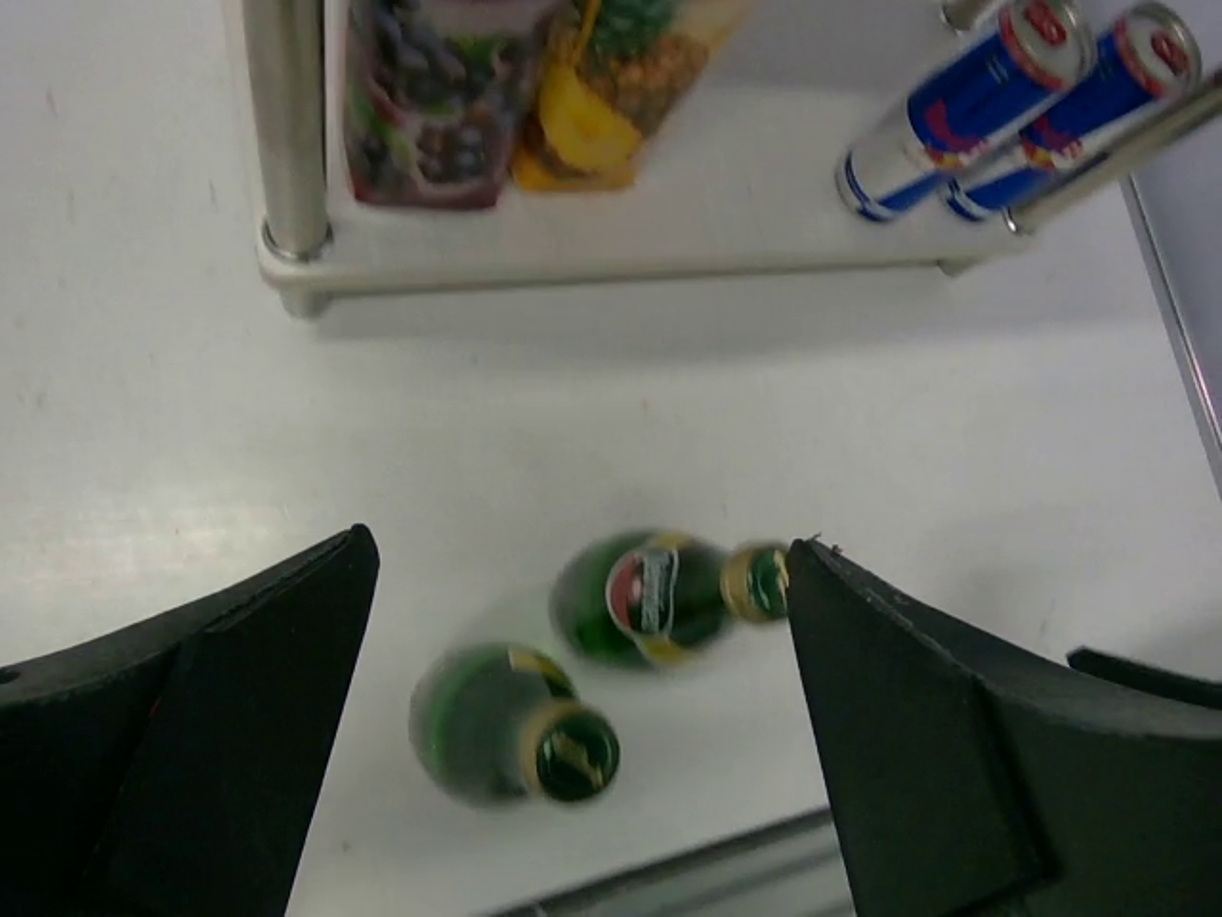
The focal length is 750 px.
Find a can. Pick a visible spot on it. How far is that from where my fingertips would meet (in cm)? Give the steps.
Where the fingertips would meet: at (578, 552), depth: about 14.9 cm
Can: at (1037, 56), depth: about 34.1 cm
Ahead = object depth - fingertip depth = 34.1 - 14.9 = 19.2 cm
Right of the fingertips: about 20.4 cm
Down from the fingertips: about -20.6 cm
Total distance = sqrt(ahead^2 + right^2 + down^2) = sqrt(19.2^2 + 20.4^2 + (-20.6)^2) = 34.8 cm
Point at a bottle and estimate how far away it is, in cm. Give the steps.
Location: (642, 600)
Edges: (669, 532), (669, 665)
Size in pixels = 665 - 532 = 133 px
Actual size: about 5.4 cm
Distance from the camera = focal length * actual size / size in pixels = 750 * 5.4 / 133 = 30.5 cm
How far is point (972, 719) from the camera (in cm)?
7.4
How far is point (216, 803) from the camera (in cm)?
9.2
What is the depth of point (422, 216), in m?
0.362
